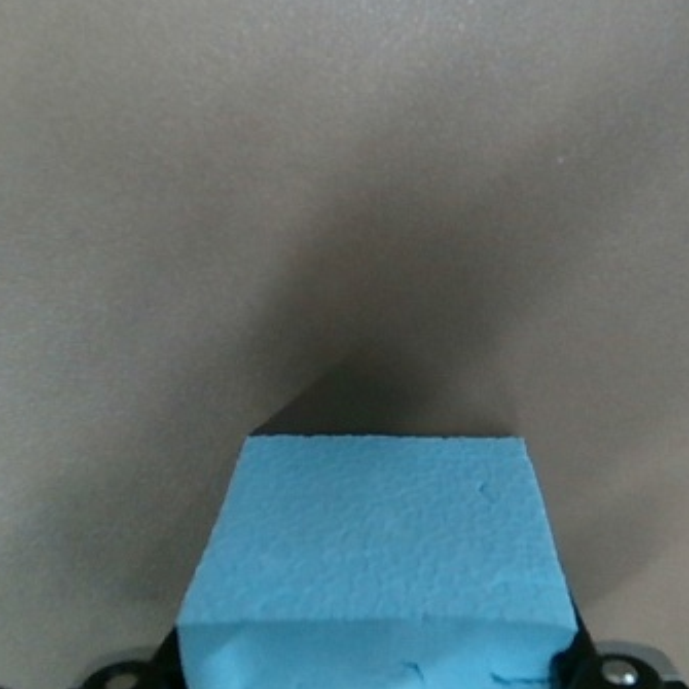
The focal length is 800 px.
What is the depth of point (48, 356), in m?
0.158
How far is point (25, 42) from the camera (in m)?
0.141
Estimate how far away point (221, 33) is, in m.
0.143
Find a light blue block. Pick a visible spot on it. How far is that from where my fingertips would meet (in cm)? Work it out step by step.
Where the fingertips would meet: at (386, 597), depth ≈ 16.4 cm
Light blue block: at (377, 618), depth ≈ 11.6 cm
Ahead = object depth − fingertip depth = 11.6 − 16.4 = -4.8 cm
Right of the fingertips ≈ 0.2 cm
Down from the fingertips ≈ -1.5 cm
Distance = √(ahead² + right² + down²) = √((-4.8)² + 0.2² + (-1.5)²) = 5.0 cm
